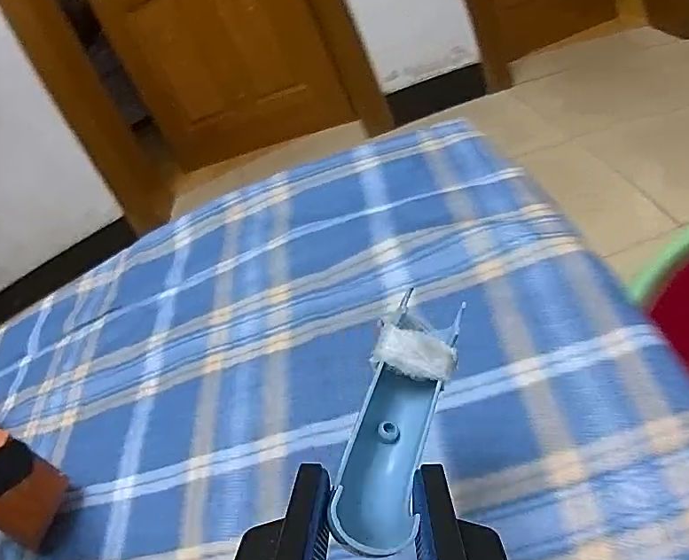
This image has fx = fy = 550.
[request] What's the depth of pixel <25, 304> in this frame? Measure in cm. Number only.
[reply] 197.3
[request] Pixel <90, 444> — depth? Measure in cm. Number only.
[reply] 27.7
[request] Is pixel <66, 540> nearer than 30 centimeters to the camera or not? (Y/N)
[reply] Y
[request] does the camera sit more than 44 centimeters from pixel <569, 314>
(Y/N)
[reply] N
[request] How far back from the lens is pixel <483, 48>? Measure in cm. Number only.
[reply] 171.5
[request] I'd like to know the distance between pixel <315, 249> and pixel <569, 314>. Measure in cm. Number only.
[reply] 16.0
